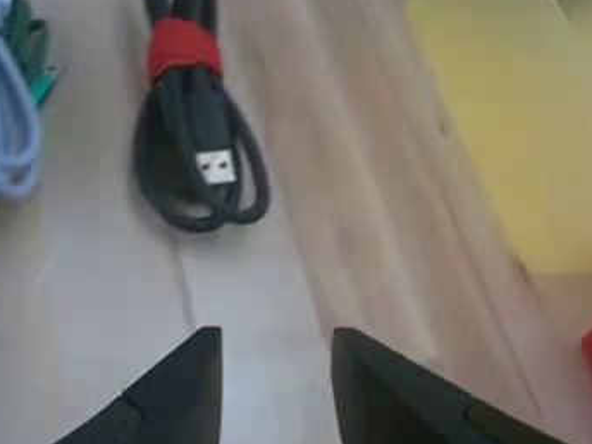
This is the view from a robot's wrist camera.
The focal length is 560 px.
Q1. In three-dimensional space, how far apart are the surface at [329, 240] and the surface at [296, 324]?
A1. 39 mm.

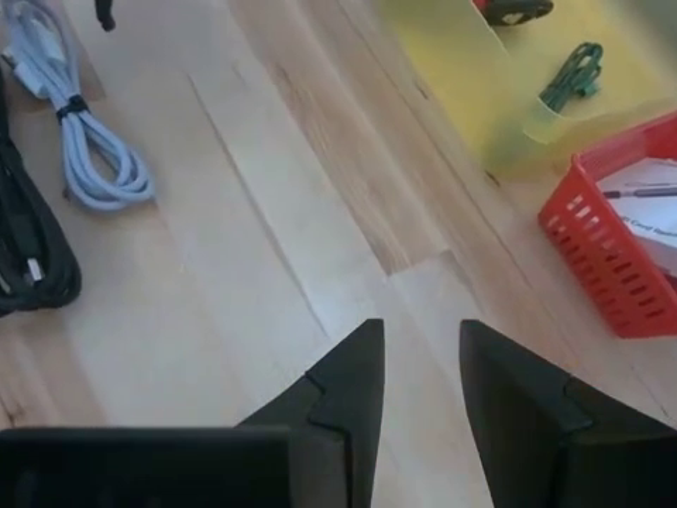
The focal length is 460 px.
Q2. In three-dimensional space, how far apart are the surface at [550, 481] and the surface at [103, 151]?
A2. 231 mm.

